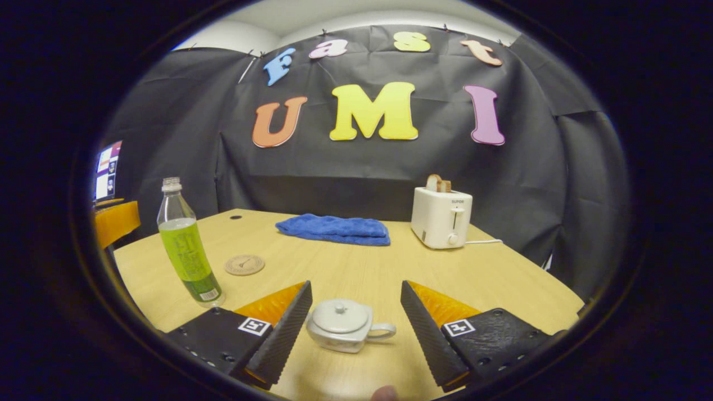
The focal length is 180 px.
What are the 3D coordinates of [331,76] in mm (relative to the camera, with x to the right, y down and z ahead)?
(-127, -689, 666)

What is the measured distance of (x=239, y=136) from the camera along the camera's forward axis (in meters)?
0.798

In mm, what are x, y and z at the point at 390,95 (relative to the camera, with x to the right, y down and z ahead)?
(140, -502, 618)

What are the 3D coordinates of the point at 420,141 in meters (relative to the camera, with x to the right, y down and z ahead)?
(0.245, -0.258, 0.624)

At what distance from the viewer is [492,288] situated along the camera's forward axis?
8.74 inches

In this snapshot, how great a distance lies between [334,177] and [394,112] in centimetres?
39.7

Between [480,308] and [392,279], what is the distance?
0.606 feet

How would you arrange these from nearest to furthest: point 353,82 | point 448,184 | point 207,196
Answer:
1. point 448,184
2. point 353,82
3. point 207,196

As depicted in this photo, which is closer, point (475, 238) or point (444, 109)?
point (475, 238)

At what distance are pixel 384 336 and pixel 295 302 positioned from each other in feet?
0.365

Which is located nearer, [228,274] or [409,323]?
[409,323]

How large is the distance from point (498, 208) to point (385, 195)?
498 millimetres

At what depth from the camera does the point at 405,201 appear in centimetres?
68.6

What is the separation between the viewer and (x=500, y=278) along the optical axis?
0.247 meters

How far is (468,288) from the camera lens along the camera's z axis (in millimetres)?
246

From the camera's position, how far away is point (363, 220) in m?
0.623

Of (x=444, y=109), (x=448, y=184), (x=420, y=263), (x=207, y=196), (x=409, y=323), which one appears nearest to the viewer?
(x=409, y=323)

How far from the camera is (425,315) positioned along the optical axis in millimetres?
82

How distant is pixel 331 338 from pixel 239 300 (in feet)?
0.630

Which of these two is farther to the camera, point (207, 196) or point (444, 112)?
point (207, 196)

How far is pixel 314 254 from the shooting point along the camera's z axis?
41.2 centimetres

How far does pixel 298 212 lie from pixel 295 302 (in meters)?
0.728

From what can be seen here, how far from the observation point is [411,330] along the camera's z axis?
168 millimetres
